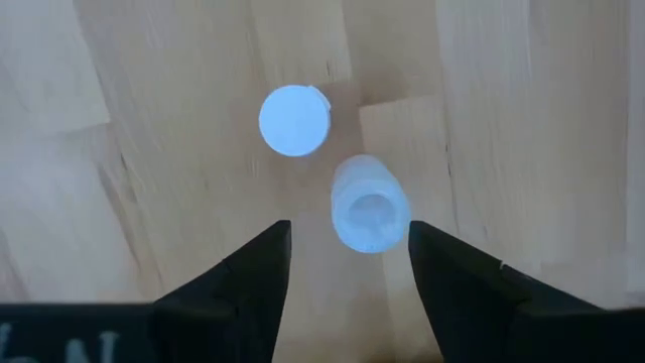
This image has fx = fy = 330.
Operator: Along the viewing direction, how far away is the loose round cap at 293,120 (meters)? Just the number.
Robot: 0.120
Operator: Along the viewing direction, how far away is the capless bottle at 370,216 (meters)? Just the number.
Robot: 0.128
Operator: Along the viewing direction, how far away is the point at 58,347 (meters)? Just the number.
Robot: 0.035
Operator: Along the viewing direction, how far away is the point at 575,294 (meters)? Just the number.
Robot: 0.193
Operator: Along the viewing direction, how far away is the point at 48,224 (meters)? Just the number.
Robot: 0.204
